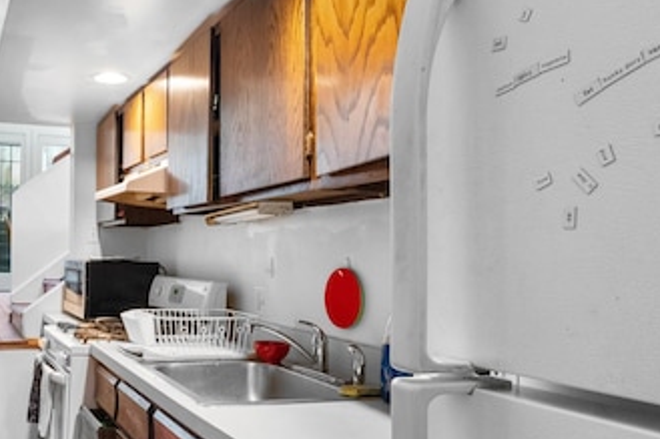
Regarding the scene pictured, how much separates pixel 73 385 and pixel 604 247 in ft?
9.17

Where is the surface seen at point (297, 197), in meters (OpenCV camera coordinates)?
(-0.10, -0.07, 2.24)

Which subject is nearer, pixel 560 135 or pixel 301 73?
pixel 560 135

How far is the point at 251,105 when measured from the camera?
228cm

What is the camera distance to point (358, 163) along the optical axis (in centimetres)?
170

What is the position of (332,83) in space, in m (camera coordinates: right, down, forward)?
(0.00, -0.34, 1.81)

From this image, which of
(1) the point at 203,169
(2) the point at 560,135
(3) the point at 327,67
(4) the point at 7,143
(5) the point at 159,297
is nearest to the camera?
(2) the point at 560,135

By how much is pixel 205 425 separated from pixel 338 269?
2.69 ft

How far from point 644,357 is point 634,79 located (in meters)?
0.19

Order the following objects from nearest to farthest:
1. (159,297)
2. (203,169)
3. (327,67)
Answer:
(327,67) < (203,169) < (159,297)

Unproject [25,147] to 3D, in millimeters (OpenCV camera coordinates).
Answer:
(-3532, -839, 7983)

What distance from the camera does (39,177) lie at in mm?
5839

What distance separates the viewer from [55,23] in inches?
103

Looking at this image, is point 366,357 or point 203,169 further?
point 203,169

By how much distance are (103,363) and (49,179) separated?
11.7ft

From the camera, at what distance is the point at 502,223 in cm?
61

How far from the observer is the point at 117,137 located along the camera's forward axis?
13.4 feet

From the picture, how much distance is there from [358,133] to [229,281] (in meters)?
1.69

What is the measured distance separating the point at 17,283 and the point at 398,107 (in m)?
5.73

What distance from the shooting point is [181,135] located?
2917mm

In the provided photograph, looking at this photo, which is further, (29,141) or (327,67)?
(29,141)

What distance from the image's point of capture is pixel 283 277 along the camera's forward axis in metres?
2.74

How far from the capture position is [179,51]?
2.98 m
